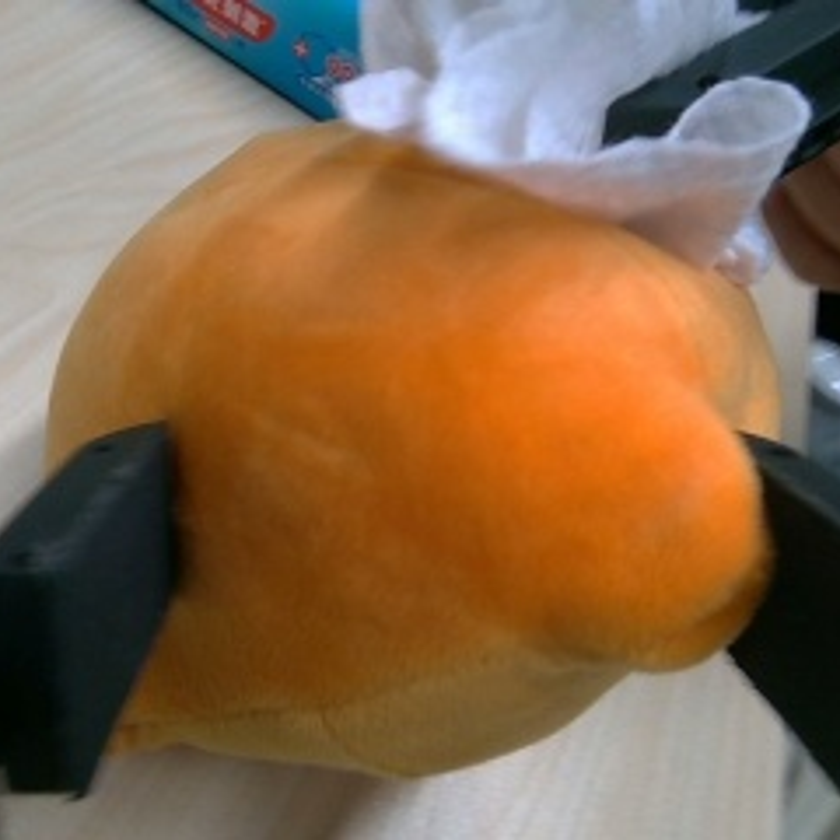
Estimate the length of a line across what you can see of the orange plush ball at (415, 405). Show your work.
Physical size: about 8.2 cm
Opposite edges: (381, 775), (439, 162)
Apparent size = sqrt((439 - 381)^2 + (775 - 162)^2) = 616 px
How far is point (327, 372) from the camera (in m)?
0.077
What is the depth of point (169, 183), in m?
0.257
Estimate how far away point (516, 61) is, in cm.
10.1
